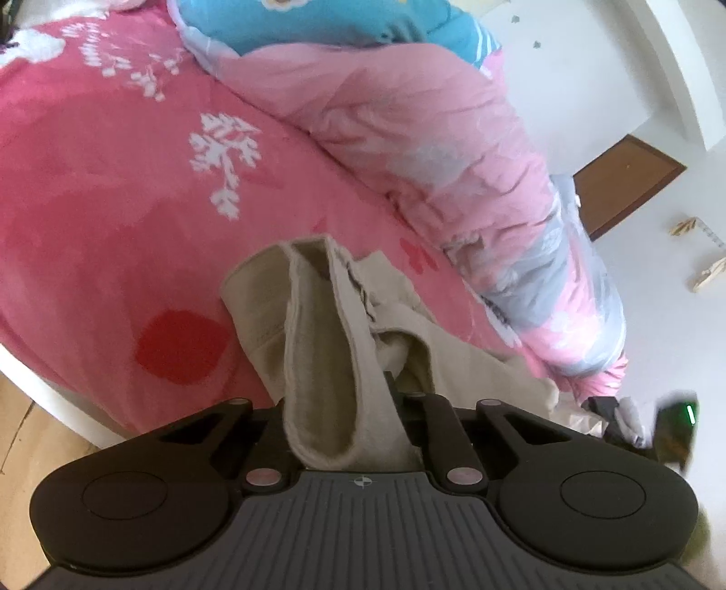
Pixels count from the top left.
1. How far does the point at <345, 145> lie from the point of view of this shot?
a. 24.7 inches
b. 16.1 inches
b
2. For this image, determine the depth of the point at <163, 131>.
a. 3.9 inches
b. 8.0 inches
b
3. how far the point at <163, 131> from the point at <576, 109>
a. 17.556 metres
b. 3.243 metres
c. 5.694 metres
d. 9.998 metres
b
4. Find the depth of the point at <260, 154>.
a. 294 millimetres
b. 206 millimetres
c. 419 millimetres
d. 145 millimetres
a
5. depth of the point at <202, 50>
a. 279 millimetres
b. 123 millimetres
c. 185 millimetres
a
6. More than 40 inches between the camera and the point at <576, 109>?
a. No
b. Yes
b
